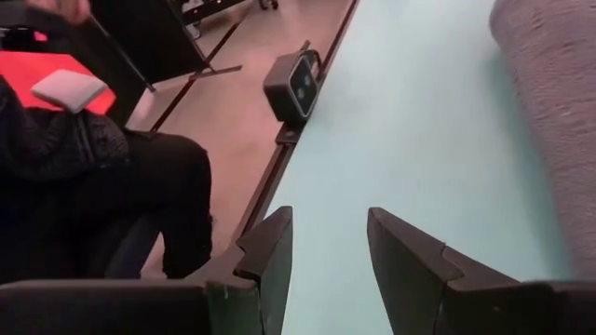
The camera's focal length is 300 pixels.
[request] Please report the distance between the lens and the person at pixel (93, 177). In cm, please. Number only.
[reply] 68.7
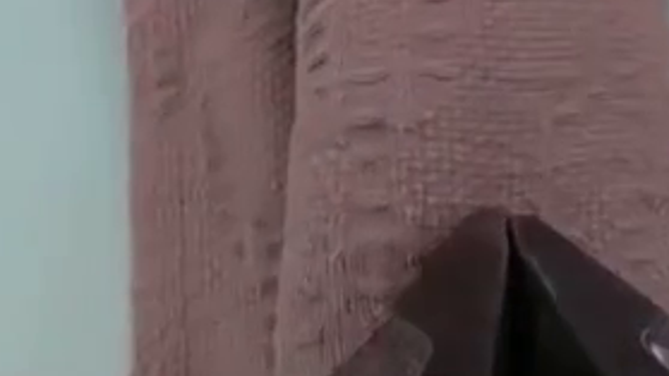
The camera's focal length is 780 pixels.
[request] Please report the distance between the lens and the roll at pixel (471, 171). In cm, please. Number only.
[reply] 10.7
